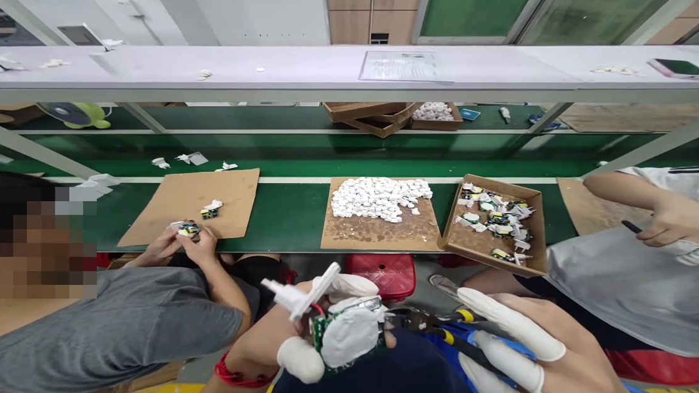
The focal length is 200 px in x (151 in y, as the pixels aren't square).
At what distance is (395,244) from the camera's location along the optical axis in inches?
24.45

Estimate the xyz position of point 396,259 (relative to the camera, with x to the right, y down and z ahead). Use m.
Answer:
(0.206, 0.365, 0.859)

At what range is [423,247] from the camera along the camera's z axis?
2.016 ft

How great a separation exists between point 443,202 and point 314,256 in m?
0.957

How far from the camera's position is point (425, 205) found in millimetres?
711

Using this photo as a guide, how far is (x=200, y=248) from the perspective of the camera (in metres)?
0.540

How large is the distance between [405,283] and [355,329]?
2.627ft

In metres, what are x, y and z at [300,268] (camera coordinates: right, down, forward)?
(-0.322, 0.623, 1.307)

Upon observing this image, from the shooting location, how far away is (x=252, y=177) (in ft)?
2.592

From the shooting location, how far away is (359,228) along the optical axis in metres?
0.659

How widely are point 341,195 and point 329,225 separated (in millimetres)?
142

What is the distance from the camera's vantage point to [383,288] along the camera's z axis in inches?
32.07

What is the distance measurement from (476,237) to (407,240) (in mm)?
224

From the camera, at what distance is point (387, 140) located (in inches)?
44.04

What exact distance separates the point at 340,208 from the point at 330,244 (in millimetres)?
154

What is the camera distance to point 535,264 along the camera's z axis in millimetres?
544

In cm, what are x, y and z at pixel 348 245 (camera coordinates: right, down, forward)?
(-0.3, 20.4, 62.5)

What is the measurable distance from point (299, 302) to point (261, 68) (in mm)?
654
